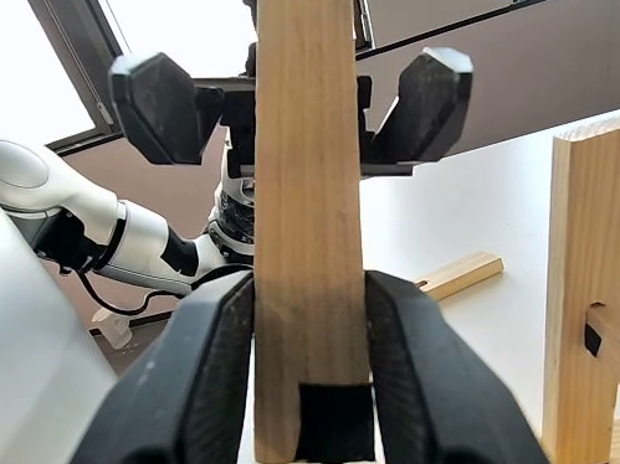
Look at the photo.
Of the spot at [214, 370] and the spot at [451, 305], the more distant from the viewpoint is the spot at [451, 305].
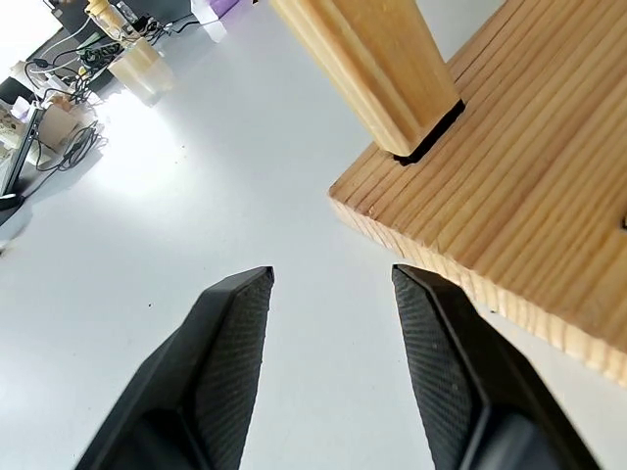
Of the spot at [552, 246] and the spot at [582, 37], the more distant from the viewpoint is the spot at [582, 37].
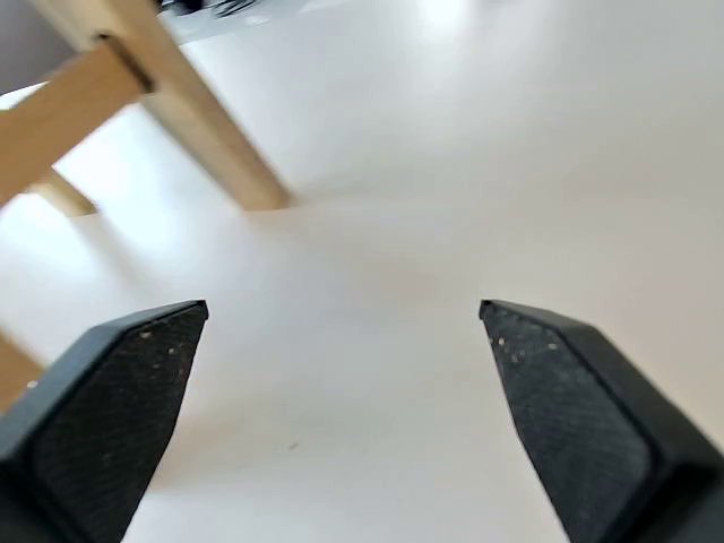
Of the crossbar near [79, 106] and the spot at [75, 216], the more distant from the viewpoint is the spot at [75, 216].
